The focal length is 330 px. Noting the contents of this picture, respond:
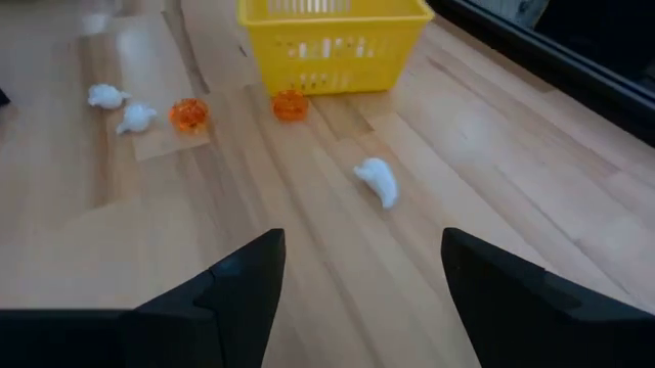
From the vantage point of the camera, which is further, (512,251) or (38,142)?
(38,142)

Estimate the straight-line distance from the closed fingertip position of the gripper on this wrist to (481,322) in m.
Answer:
0.041

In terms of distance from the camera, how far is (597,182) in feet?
0.621

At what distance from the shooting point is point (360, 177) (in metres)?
0.173

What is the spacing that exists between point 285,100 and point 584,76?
21.4 centimetres

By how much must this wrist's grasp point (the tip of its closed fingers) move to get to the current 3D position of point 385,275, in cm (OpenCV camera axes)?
(1.3, 2.1, 3.6)

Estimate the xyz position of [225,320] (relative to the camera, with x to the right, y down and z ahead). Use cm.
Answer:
(-2.0, 2.6, 6.3)

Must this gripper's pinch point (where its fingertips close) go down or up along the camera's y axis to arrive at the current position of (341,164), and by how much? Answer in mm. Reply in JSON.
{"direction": "up", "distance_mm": 31}

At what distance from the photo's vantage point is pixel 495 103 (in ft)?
0.780

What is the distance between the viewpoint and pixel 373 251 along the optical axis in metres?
0.153

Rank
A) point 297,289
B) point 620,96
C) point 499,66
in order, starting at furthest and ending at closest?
point 499,66 → point 620,96 → point 297,289

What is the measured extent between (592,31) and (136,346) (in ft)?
7.538

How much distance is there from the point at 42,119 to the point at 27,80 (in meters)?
0.054

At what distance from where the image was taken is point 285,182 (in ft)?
0.587

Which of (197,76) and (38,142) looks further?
(197,76)

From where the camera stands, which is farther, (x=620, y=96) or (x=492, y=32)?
(x=492, y=32)

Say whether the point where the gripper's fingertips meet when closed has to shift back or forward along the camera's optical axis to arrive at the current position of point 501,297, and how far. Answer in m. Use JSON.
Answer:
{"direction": "back", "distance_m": 0.035}

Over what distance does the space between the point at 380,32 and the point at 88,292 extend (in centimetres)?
19.3

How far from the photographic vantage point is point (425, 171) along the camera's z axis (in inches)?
7.44

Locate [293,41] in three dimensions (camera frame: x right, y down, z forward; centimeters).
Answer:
(-2.2, -8.3, 19.0)

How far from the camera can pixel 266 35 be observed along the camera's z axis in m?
0.184

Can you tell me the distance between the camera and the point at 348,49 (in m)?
0.200

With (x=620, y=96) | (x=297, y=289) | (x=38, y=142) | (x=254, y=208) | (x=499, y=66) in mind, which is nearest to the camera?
(x=297, y=289)

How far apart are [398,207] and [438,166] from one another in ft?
0.136

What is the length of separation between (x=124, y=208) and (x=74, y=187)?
33 millimetres

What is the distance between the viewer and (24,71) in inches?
9.38

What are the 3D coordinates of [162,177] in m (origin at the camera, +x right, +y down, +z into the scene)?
(-0.091, -0.004, 0.177)
